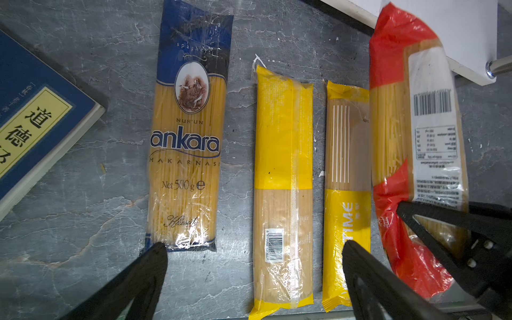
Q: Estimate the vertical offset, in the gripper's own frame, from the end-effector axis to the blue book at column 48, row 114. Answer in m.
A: You'd move 0.041 m up.
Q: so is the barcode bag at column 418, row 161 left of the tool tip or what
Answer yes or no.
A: no
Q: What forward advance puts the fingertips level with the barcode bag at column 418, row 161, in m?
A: Around 0.096 m forward.
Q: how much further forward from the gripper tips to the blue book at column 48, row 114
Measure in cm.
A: 11.0 cm more.
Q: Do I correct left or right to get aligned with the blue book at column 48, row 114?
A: Left, I think.
